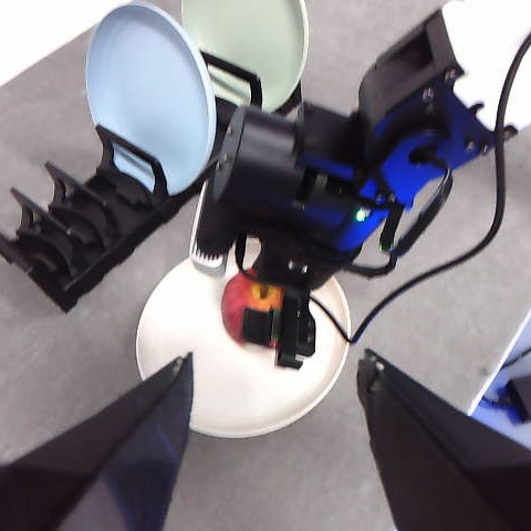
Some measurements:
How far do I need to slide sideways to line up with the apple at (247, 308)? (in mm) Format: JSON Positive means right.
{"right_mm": -26}
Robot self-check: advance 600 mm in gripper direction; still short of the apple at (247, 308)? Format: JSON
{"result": false}
